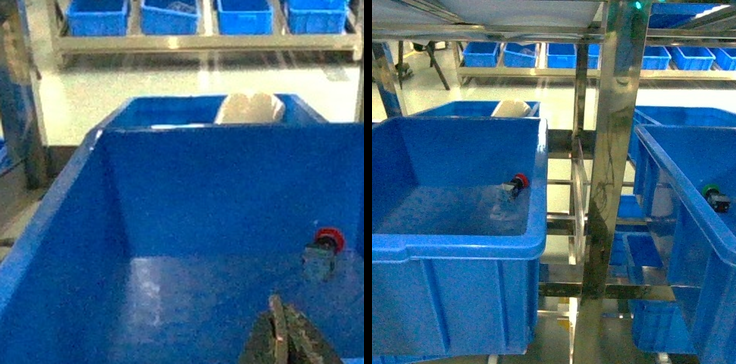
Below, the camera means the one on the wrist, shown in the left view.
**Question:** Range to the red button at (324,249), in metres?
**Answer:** around 0.667 m

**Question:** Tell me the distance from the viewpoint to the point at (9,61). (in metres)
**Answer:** around 1.054 m

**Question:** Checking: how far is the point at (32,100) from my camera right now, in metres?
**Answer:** around 1.088 m

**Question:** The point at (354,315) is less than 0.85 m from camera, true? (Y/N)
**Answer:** Y

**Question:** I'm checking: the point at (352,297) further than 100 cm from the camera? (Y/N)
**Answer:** N

